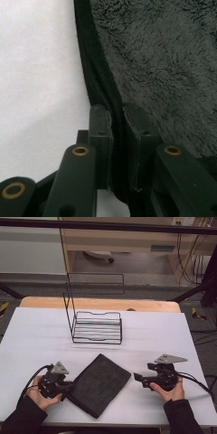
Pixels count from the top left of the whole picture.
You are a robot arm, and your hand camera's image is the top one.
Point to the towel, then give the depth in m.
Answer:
(193, 67), 0.120 m

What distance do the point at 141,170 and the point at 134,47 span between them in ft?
0.233

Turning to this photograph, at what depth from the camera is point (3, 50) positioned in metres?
0.129

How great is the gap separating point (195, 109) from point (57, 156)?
0.081 metres

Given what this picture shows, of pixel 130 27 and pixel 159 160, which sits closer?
pixel 159 160

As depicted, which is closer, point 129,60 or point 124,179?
point 124,179

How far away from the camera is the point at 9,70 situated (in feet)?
0.409

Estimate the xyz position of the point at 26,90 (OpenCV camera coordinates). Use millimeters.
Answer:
(-53, -11, 123)

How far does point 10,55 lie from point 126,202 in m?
0.115

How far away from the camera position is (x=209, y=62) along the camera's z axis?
12.5 centimetres

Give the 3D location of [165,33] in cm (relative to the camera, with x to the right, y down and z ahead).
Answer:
(3.6, -4.8, 12.7)

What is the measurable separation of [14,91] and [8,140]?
3.1 cm

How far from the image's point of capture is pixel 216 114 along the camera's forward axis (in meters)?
0.111

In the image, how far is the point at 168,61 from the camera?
118mm

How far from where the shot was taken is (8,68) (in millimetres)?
125

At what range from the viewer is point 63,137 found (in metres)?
0.118

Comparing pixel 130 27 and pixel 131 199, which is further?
pixel 130 27

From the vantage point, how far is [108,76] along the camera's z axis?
0.322 feet
